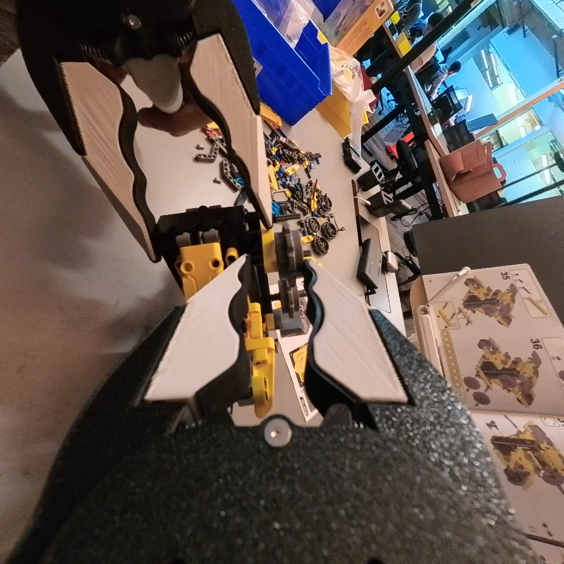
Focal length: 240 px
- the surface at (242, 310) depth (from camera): 103 millimetres
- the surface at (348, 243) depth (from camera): 547 millimetres
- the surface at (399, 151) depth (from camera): 2584 millimetres
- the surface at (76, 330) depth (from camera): 195 millimetres
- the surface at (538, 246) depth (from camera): 326 millimetres
